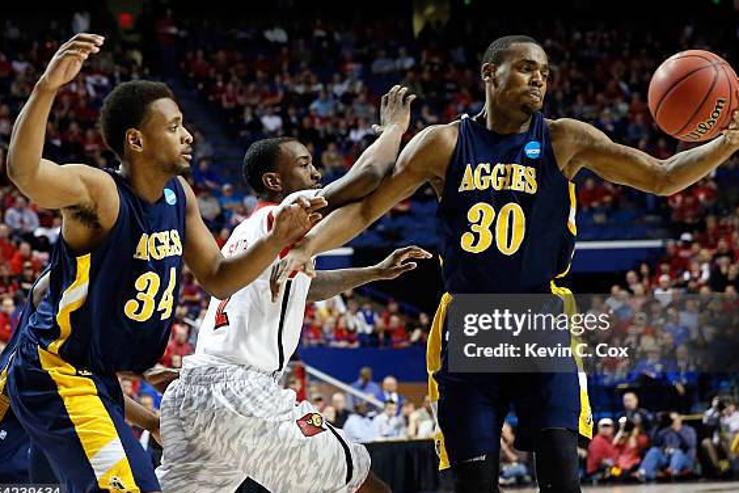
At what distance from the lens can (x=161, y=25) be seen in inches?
886

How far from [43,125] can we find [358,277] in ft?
6.76

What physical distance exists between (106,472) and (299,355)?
1071cm

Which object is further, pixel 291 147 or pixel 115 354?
pixel 291 147

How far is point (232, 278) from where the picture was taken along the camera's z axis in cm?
442

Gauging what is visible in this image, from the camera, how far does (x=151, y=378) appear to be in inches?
203

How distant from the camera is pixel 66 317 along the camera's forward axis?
4.26 metres

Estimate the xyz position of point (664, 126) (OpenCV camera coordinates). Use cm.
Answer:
(130, -53, 539)

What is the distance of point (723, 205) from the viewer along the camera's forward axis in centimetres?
1822

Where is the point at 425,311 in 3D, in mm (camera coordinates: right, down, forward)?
(871, 1014, 19123)

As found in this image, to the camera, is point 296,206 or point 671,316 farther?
point 671,316

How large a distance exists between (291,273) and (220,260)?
0.32 metres

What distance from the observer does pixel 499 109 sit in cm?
506

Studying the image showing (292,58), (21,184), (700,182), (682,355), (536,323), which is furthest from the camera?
(292,58)

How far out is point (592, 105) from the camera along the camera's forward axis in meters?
20.4

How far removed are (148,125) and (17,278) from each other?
9.91 meters

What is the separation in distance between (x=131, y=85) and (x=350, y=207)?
1041mm

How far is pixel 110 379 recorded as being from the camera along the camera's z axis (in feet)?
14.2

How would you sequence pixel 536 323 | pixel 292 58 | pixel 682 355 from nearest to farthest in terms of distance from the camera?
pixel 536 323 < pixel 682 355 < pixel 292 58

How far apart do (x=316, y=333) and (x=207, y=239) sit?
35.0ft

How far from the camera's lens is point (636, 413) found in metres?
13.1

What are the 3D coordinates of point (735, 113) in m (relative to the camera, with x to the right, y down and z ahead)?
(1.49, -0.54, 4.96)

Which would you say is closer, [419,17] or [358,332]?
[358,332]
